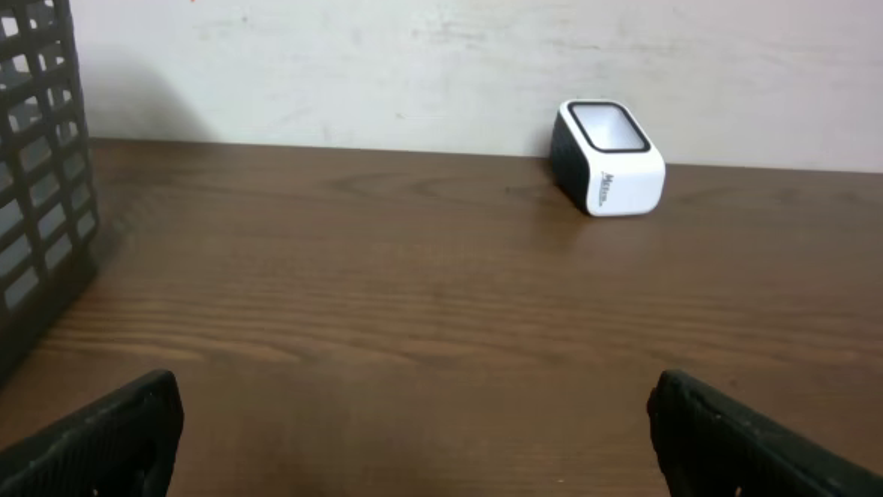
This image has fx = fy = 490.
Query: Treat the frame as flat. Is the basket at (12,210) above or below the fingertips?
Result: Above
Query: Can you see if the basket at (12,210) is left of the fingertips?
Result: Yes
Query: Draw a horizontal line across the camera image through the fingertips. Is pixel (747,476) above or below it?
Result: Below
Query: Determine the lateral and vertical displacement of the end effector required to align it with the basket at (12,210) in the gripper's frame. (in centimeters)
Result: Left: 23.0 cm; down: 4.2 cm
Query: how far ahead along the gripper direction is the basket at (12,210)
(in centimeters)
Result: Around 18.3 cm
